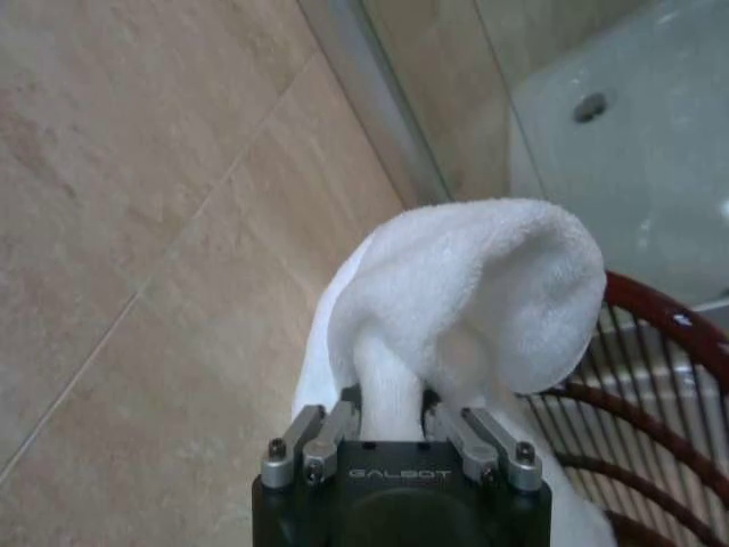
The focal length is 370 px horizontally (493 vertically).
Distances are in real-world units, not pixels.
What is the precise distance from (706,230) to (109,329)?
0.51 m

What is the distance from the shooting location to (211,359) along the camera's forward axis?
0.22 m

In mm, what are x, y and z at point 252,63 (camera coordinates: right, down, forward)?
(-92, -124, 290)

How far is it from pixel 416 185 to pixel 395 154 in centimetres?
3.4

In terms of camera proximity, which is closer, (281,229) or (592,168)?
(281,229)

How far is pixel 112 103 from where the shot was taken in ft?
0.67

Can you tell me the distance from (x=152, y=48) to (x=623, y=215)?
43.5 centimetres

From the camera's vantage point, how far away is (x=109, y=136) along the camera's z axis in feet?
0.65

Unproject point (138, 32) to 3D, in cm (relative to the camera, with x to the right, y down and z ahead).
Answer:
(-13.9, -10.9, 22.3)

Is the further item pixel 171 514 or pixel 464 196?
pixel 464 196

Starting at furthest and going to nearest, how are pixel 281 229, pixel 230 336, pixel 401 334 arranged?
1. pixel 281 229
2. pixel 230 336
3. pixel 401 334

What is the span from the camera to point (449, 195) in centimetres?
42.2

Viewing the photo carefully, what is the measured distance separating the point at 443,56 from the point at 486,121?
6.6 centimetres

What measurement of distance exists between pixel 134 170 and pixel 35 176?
43 millimetres

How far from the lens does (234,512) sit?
0.21 meters

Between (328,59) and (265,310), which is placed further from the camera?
(328,59)

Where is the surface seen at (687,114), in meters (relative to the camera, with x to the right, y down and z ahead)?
(0.280, -0.107, 0.329)

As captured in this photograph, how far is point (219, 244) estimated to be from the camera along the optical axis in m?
0.24

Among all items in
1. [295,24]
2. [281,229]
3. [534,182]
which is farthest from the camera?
[534,182]

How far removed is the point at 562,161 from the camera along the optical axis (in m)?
0.38

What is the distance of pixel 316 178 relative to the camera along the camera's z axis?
1.069ft

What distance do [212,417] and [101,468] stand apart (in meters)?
0.06

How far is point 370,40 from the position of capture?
1.163 ft
